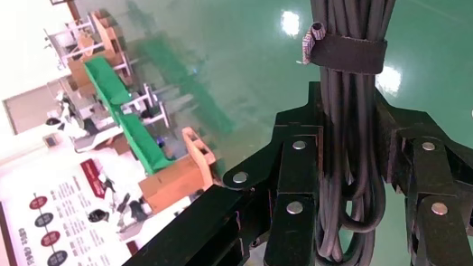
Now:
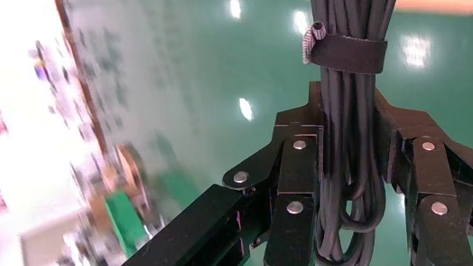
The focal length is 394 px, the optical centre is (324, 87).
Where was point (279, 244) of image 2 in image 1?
on the gripper
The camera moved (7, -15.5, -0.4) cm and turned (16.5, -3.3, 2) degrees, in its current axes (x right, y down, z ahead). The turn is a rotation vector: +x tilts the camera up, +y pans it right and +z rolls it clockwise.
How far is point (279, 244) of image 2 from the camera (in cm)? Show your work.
In image 1: it moves with the camera, so can't triangulate
Depth ≈ 8.6 cm
